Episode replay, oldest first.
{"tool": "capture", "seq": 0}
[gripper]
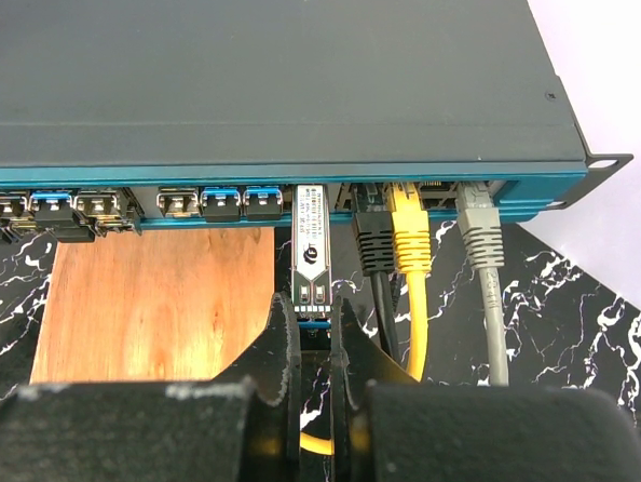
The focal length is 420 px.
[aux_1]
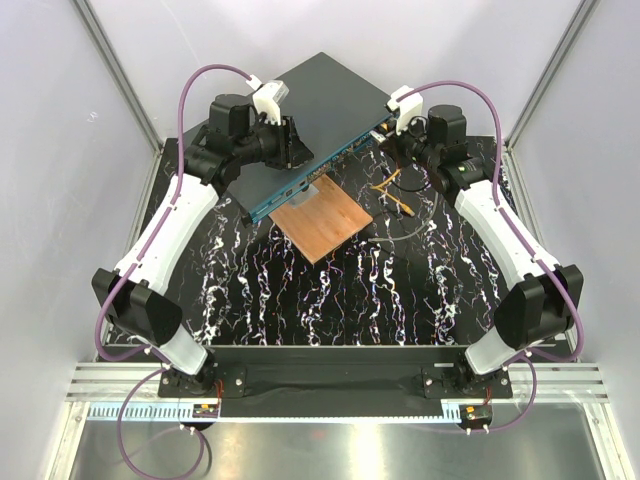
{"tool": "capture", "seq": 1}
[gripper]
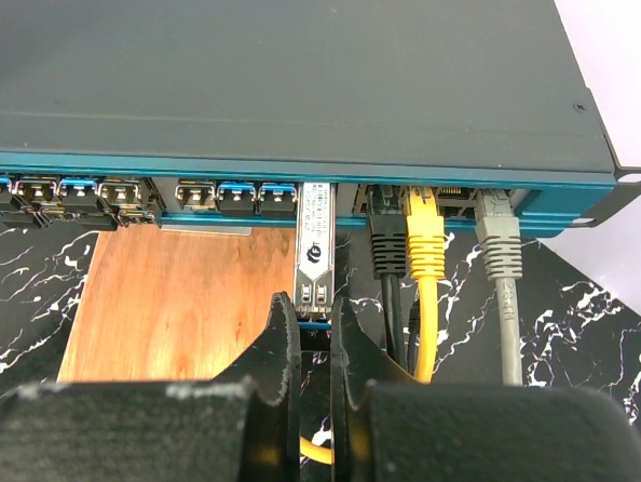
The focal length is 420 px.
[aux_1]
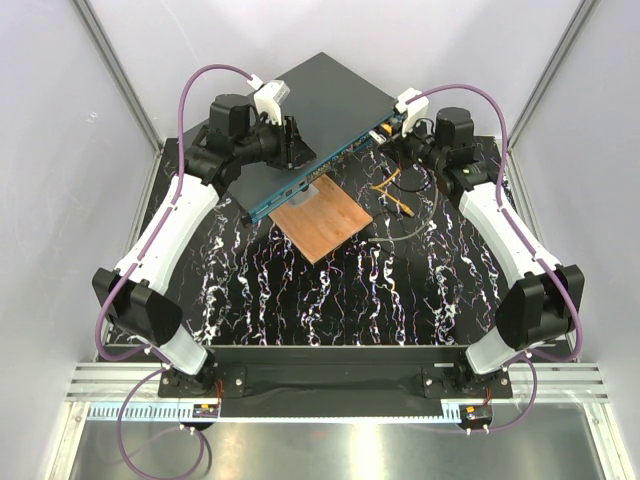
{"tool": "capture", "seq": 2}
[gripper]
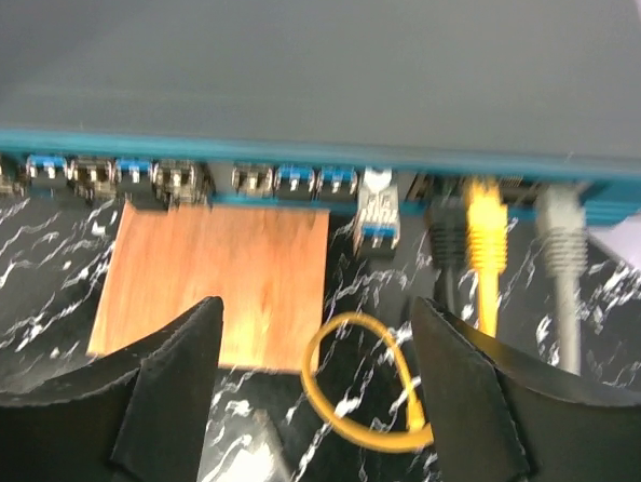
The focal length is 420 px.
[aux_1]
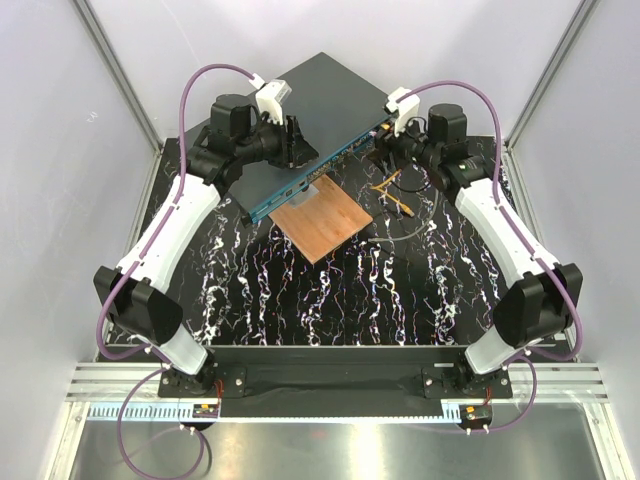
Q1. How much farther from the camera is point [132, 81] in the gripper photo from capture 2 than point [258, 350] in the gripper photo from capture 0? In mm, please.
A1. 50

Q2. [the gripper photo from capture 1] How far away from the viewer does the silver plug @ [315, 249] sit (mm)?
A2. 143

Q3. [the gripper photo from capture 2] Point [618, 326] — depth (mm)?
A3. 462

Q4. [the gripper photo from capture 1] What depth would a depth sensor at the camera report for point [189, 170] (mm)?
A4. 143

